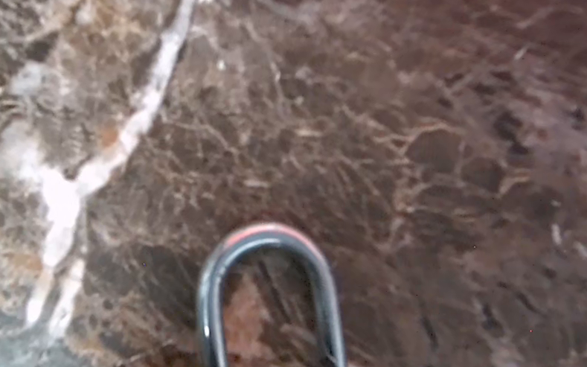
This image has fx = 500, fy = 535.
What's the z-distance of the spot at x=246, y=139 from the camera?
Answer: 9.7cm
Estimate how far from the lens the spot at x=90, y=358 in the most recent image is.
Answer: 9.1cm
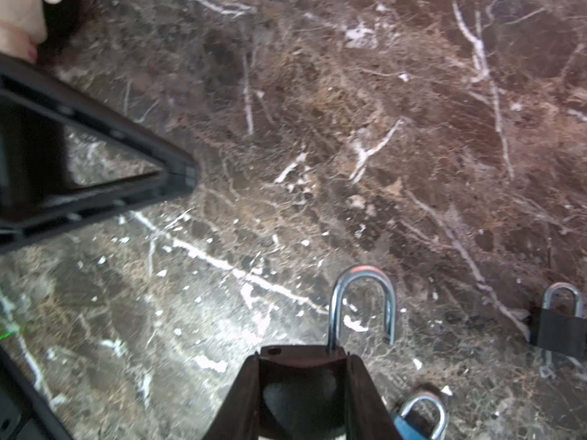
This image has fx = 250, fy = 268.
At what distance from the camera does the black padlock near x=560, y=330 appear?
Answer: 17.7cm
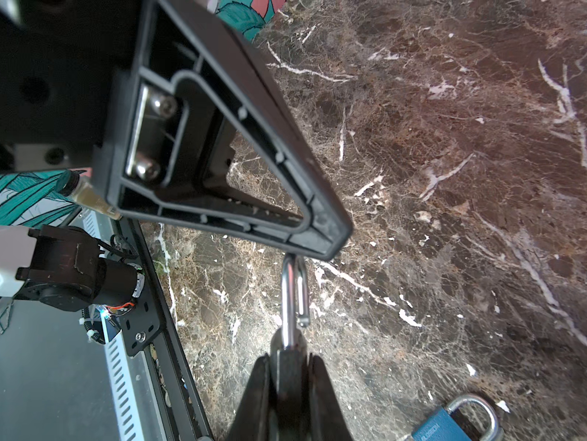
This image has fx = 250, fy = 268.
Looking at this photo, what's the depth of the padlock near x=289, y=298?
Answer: 8.1cm
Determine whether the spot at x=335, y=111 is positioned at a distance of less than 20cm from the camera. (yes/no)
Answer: no
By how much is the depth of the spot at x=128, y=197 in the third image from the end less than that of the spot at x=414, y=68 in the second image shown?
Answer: 14.5cm
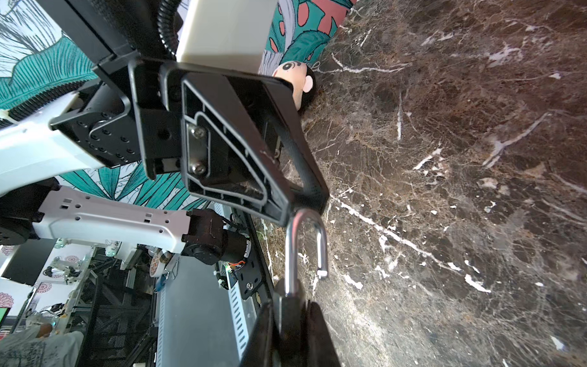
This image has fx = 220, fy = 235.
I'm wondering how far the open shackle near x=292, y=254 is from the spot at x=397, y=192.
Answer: 27.2cm
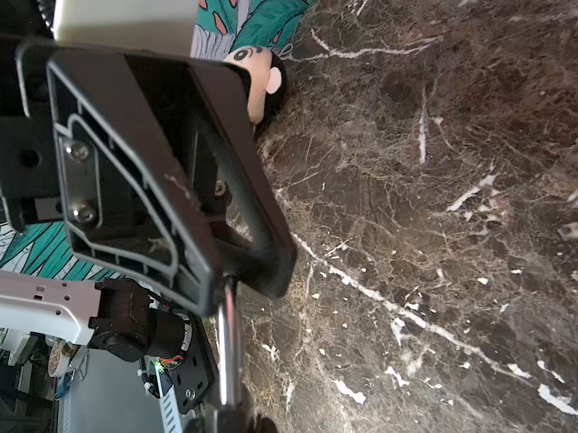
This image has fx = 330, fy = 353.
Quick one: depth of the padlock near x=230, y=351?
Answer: 7.7cm
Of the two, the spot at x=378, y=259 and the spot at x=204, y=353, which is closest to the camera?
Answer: the spot at x=378, y=259
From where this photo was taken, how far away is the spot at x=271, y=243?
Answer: 8.0cm
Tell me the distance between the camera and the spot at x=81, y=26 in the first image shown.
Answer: 9.1cm
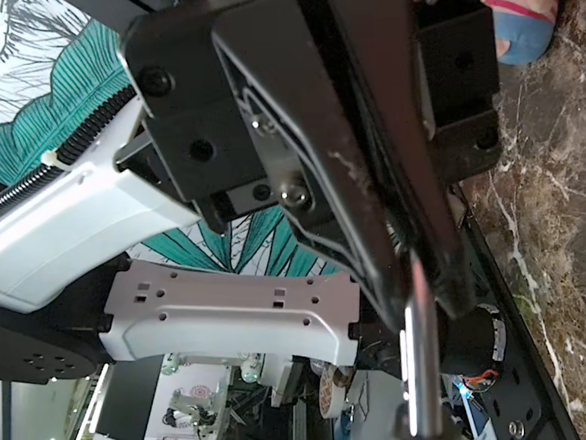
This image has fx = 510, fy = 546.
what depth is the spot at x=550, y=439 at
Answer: 37.3cm
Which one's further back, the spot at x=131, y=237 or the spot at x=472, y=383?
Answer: the spot at x=472, y=383
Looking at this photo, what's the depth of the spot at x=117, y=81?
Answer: 68.1cm
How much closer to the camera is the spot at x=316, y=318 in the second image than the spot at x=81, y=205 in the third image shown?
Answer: 21.5cm
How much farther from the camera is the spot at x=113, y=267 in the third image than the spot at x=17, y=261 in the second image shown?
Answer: 7.8cm
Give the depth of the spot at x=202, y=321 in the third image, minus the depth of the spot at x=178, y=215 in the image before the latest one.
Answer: 26.1cm
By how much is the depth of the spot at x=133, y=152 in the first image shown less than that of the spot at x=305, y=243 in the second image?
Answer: 13.6cm
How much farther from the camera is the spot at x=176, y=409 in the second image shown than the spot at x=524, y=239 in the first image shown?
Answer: 11.7cm
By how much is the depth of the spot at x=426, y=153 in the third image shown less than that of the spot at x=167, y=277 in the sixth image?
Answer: 15.7cm
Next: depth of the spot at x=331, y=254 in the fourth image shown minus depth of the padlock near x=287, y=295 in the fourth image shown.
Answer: 26.8cm
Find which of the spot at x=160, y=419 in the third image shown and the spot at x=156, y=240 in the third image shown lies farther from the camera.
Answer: the spot at x=156, y=240 in the third image shown
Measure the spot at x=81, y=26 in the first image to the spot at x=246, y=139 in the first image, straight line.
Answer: 3.8cm
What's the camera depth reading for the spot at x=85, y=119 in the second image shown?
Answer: 9.5cm
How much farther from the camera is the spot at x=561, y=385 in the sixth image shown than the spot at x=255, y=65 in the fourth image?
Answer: 23.4cm
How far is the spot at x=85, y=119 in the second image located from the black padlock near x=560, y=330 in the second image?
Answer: 31.1cm
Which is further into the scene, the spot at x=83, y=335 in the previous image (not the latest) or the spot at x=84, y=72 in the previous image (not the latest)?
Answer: the spot at x=83, y=335 in the previous image (not the latest)
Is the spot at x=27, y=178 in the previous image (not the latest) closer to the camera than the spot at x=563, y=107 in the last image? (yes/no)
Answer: yes
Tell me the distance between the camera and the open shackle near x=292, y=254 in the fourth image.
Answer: 8.0cm
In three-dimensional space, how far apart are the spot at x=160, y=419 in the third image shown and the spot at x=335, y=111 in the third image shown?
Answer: 45.8cm
